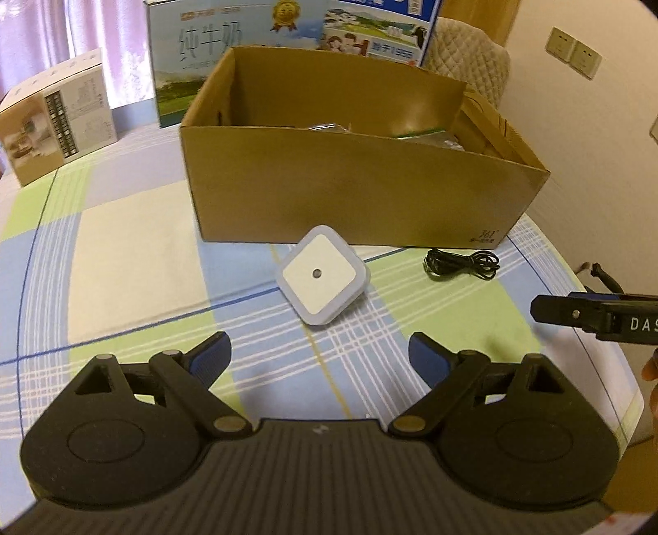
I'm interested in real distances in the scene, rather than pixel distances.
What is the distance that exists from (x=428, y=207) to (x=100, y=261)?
0.327m

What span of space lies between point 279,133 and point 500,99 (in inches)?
36.95

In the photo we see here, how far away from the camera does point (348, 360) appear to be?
0.784ft

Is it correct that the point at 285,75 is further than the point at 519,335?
Yes

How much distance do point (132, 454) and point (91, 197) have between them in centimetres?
37.5

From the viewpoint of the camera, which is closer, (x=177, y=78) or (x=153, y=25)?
(x=153, y=25)

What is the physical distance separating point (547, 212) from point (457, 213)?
2.416 feet

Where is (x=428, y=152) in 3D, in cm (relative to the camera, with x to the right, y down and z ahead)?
(8.2, -8.3, 21.4)

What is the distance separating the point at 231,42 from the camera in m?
0.345

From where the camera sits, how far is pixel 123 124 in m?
0.397

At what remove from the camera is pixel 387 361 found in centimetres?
24.2

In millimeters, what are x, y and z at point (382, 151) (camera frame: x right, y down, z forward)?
(45, -81, 212)

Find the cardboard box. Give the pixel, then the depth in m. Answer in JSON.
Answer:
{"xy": [350, 185], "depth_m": 0.240}

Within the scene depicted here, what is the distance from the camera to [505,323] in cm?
27.8

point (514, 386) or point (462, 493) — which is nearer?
point (462, 493)

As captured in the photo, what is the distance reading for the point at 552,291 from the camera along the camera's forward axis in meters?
0.314

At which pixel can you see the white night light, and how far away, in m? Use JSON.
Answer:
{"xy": [323, 274], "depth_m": 0.240}

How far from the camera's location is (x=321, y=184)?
9.31 inches

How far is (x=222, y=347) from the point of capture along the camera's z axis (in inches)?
4.94
